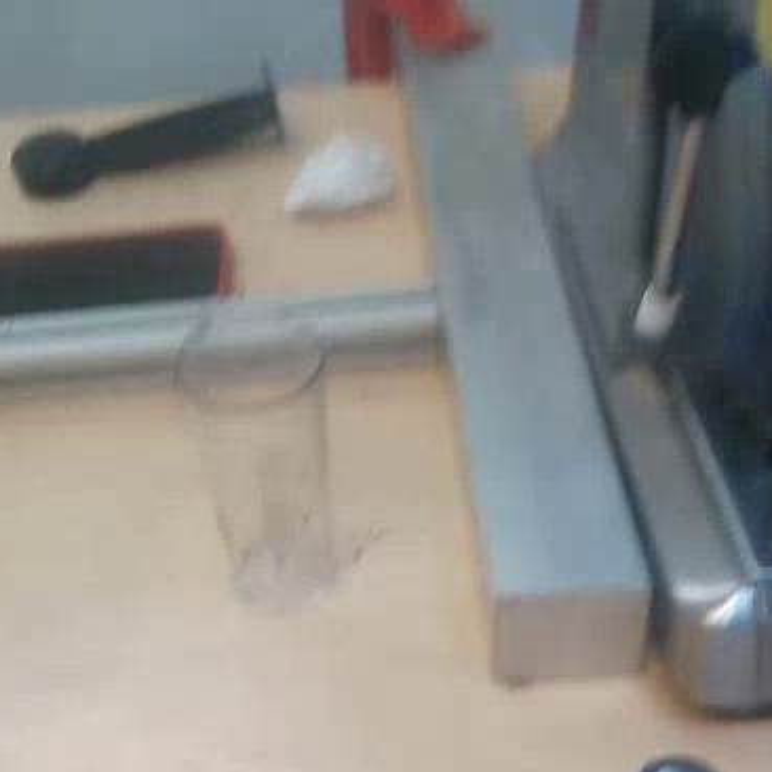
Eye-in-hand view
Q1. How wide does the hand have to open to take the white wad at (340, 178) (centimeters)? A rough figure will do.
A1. 5 cm

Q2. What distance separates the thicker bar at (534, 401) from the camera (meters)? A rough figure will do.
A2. 0.49 m

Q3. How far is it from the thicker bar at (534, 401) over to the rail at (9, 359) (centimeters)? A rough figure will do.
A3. 24 cm

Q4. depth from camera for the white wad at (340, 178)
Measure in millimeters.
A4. 671 mm

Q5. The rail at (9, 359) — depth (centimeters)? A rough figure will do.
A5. 59 cm

